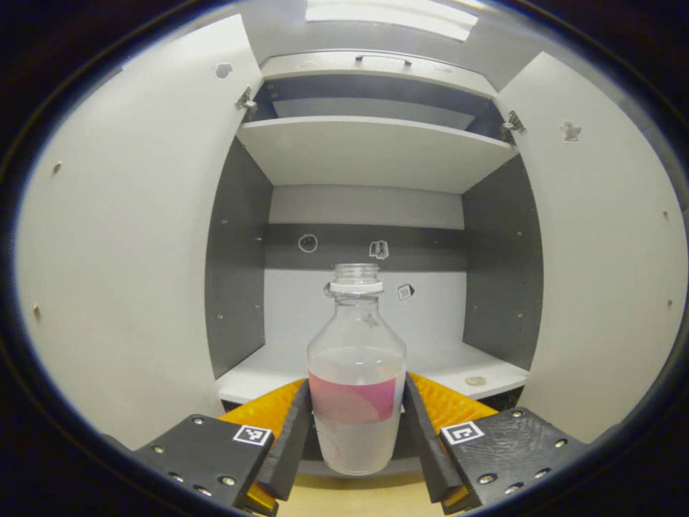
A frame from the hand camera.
From where the picture was taken, the bottle at [356, 373] is about 11 centimeters away.
As far as I can tell, the cabinet at [364, 151] is 39 centimeters from the camera.
Straight-line distance, the cabinet at [364, 151] to the bottle at [356, 373]: 42 centimeters.
